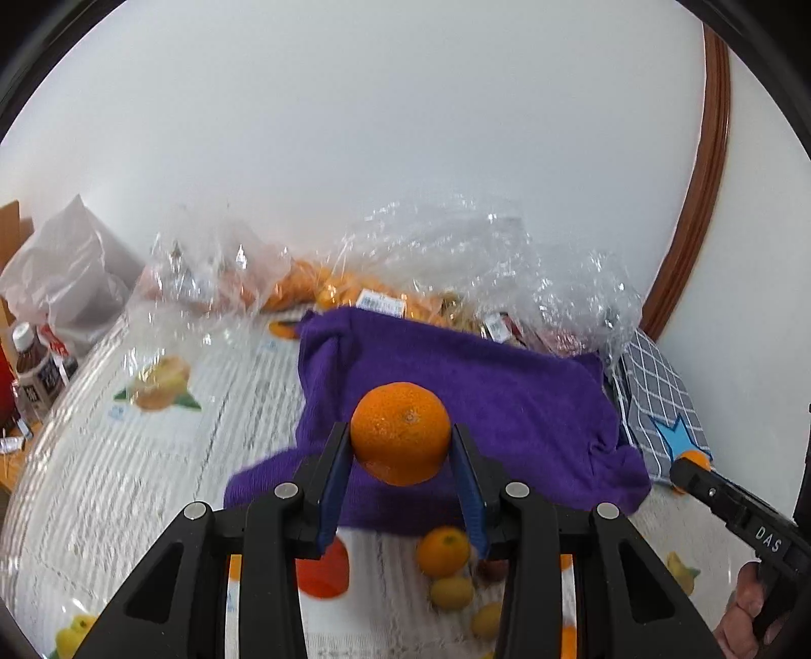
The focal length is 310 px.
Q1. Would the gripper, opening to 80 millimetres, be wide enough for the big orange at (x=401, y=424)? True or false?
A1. True.

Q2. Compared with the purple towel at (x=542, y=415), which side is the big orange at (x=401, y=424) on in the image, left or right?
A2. Left.

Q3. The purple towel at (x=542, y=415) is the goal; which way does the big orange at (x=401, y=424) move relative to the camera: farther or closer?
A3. Farther.

